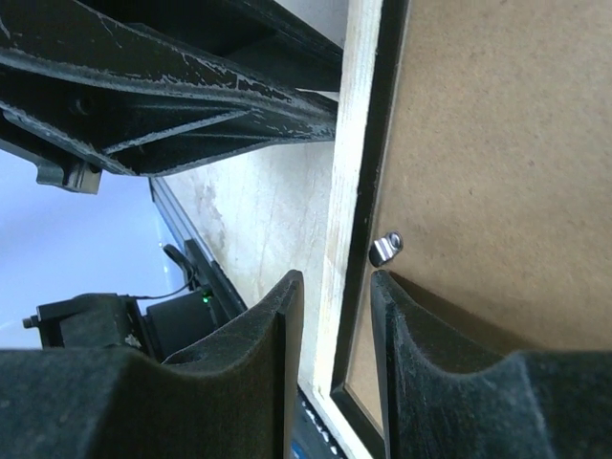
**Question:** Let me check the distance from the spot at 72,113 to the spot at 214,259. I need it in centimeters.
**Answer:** Roughly 30.7cm in a straight line.

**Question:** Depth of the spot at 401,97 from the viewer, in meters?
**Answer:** 0.118m.

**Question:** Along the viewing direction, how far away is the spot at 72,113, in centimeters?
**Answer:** I'd estimate 12.1cm.

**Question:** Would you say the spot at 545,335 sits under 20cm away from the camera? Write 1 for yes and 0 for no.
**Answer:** 1

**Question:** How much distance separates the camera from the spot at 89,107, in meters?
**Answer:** It's about 0.126m away.

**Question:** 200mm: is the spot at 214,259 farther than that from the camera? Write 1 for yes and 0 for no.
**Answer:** 1

